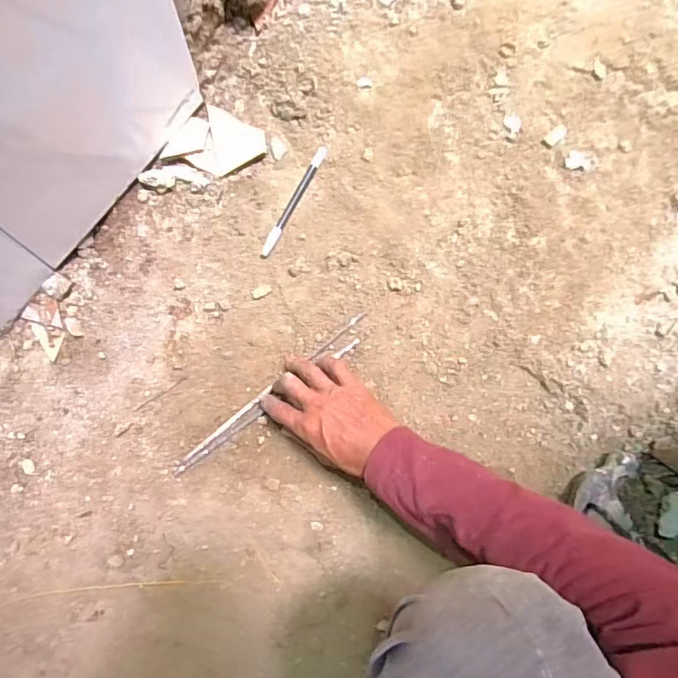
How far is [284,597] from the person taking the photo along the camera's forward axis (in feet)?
1.707

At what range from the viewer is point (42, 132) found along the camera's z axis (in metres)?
0.501

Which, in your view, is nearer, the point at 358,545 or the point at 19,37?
the point at 19,37

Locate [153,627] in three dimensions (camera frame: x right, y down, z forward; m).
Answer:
(-0.214, 0.334, 0.514)

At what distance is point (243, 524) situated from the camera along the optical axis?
541 millimetres

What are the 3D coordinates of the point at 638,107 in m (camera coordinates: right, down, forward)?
(0.335, -0.257, 0.653)

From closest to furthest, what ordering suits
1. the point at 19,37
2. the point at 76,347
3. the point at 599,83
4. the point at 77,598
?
the point at 19,37 < the point at 77,598 < the point at 76,347 < the point at 599,83

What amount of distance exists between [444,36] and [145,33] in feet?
1.164

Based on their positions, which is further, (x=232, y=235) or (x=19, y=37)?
(x=232, y=235)

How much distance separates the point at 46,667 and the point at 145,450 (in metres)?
0.272

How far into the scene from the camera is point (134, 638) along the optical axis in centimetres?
51.1

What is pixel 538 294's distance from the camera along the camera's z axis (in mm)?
602

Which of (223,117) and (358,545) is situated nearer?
(358,545)

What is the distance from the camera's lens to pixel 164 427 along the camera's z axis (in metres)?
0.572

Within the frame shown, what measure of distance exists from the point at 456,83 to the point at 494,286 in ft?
0.825

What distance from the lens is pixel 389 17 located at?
0.685 metres

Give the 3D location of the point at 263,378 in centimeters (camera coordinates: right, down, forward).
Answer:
(-9.6, 5.1, 60.0)

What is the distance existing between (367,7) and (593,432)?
58.6cm

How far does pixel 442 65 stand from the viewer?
0.657 metres

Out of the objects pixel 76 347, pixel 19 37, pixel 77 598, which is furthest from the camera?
pixel 76 347

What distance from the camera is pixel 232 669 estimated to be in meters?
0.505

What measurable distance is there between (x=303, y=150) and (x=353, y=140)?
63 mm

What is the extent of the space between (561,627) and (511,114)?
0.584m
